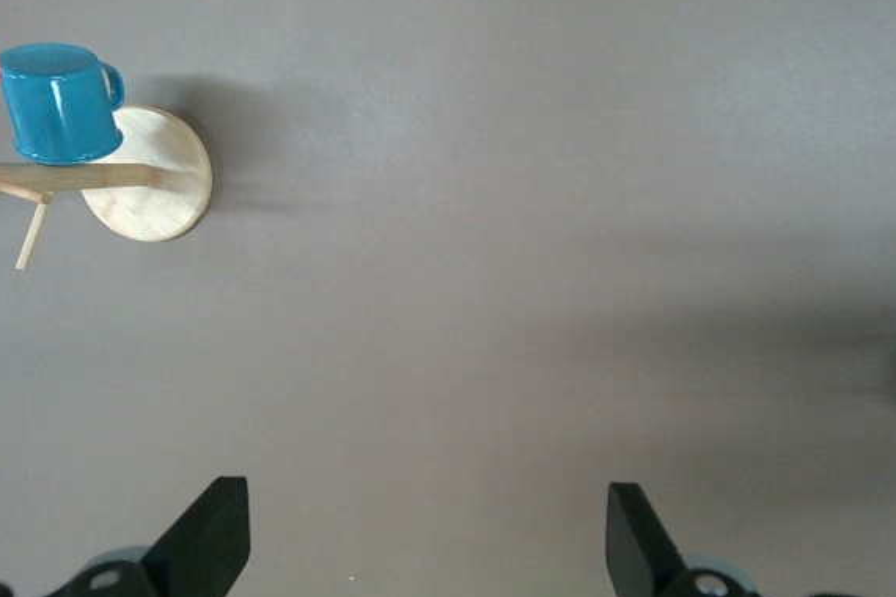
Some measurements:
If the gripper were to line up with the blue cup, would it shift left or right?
left
